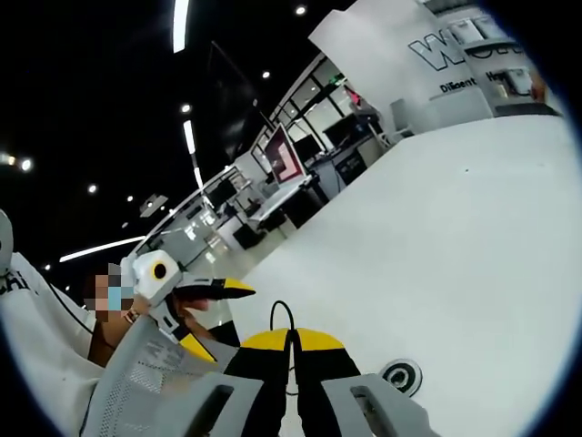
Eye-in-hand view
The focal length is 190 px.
Operator: Work out how far point [434, 226] is from the camera's viewpoint.
Robot: Somewhere near 10.2 in.
Operator: Point [365, 118] vs point [414, 177], which is nearer the lens?
Robot: That would be point [414, 177].
Operator: Estimate the camera's range to point [225, 176].
Robot: Its depth is about 181.5 in.
Operator: Need the closer of point [320, 236] and point [357, 173] to the camera.
Robot: Point [320, 236] is closer to the camera.
